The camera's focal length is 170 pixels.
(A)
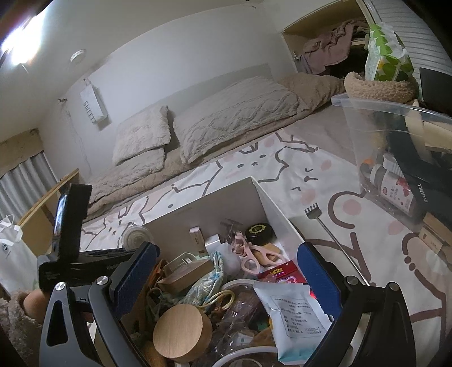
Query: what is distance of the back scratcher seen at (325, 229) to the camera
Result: 10 in
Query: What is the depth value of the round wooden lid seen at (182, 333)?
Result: 5 in
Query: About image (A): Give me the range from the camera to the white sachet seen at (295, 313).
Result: 5 in
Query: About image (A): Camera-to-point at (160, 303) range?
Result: 7 in
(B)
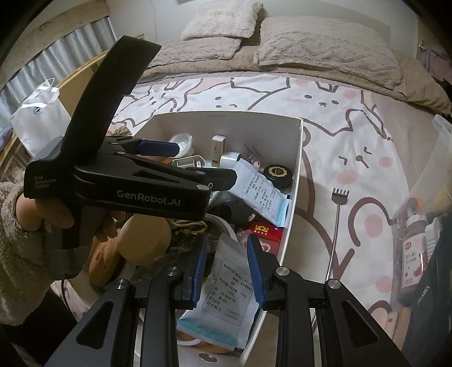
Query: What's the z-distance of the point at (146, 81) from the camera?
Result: 29 in
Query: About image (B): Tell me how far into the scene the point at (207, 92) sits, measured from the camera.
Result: 20 in
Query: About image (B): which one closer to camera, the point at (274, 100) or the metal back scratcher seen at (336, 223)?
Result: the metal back scratcher seen at (336, 223)
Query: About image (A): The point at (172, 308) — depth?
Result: 6 in
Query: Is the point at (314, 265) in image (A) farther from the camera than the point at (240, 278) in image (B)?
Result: no
